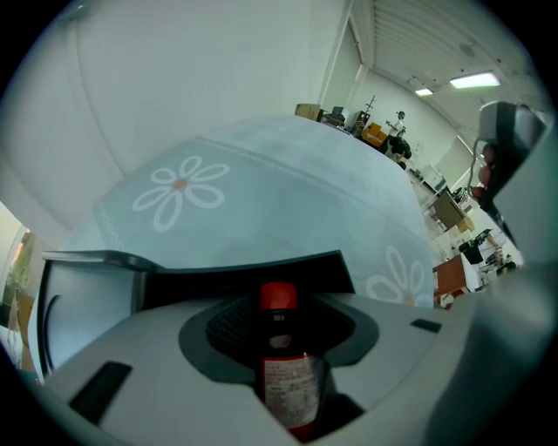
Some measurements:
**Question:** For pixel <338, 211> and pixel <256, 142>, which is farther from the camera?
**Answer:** Pixel <256, 142>.

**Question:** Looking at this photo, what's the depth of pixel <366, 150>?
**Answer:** 386 mm.

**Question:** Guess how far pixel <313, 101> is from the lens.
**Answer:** 1103 mm.

